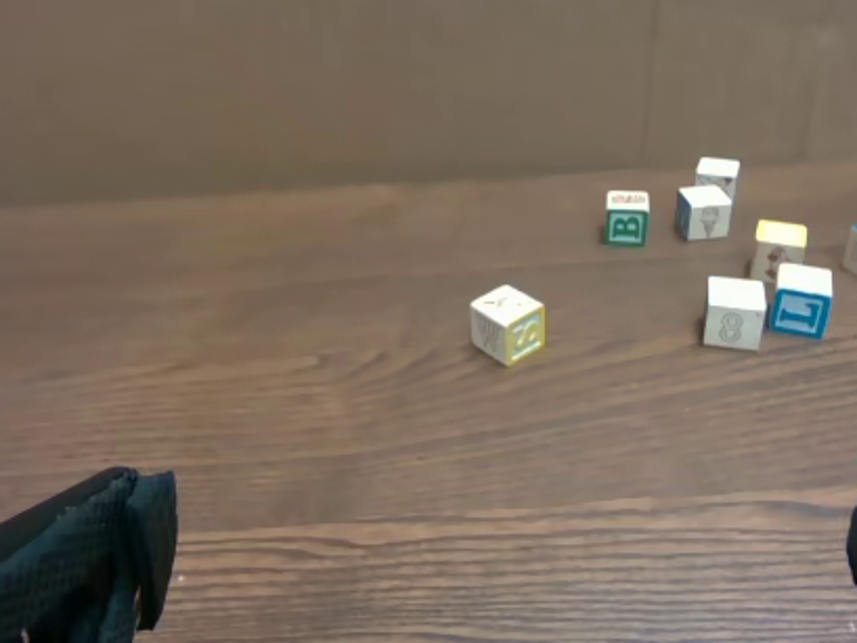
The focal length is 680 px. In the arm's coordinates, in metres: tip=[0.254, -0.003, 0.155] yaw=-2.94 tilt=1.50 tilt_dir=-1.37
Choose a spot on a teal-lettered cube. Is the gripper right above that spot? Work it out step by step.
Teal-lettered cube: pixel (625, 202)
Where the gripper would land: below the image
Offset right in the image ≈ 0.096 m
Offset up in the image ≈ 0.381 m
Image right, in the arm's axes = (cos(yaw), sin(yaw)) = (cos(-2.94), sin(-2.94)) = (-0.980, -0.200)
Image up, in the arm's axes = (-sin(yaw), cos(yaw)) = (0.200, -0.980)
Move = offset right × image right + offset up × image up = 0.096 × (-0.980, -0.200) + 0.381 × (0.200, -0.980) = (-0.018, -0.393) m
Target = tip + move = (0.254, -0.003) + (-0.018, -0.393) = (0.236, -0.396) m
Length of the move = √((-0.018)² + (-0.393)²) = 0.393 m
Lined up (within 0.02 m)? 0.393 ≥ 0.02, so no
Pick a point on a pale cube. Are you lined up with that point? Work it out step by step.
Pale cube: pixel (738, 300)
Where the gripper would land: below the image
Offset right in the image ≈ 0.137 m
Offset up in the image ≈ 0.253 m
Image right, in the arm's axes = (cos(yaw), sin(yaw)) = (cos(-2.94), sin(-2.94)) = (-0.980, -0.200)
Image up, in the arm's axes = (-sin(yaw), cos(yaw)) = (0.200, -0.980)
Move = offset right × image right + offset up × image up = 0.137 × (-0.980, -0.200) + 0.253 × (0.200, -0.980) = (-0.084, -0.275) m
Target = tip + move = (0.254, -0.003) + (-0.084, -0.275) = (0.170, -0.278) m
Length of the move = √((-0.084)² + (-0.275)²) = 0.288 m
Lined up (within 0.02 m)? 0.288 ≥ 0.02, so no
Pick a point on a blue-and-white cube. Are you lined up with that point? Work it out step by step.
Blue-and-white cube: pixel (803, 300)
Where the gripper would land: below the image
Offset right in the image ≈ 0.175 m
Offset up in the image ≈ 0.256 m
Image right, in the arm's axes = (cos(yaw), sin(yaw)) = (cos(-2.94), sin(-2.94)) = (-0.980, -0.200)
Image up, in the arm's axes = (-sin(yaw), cos(yaw)) = (0.200, -0.980)
Move = offset right × image right + offset up × image up = 0.175 × (-0.980, -0.200) + 0.256 × (0.200, -0.980) = (-0.120, -0.286) m
Target = tip + move = (0.254, -0.003) + (-0.120, -0.286) = (0.134, -0.289) m
Length of the move = √((-0.120)² + (-0.286)²) = 0.310 m
Lined up (within 0.02 m)? 0.310 ≥ 0.02, so no
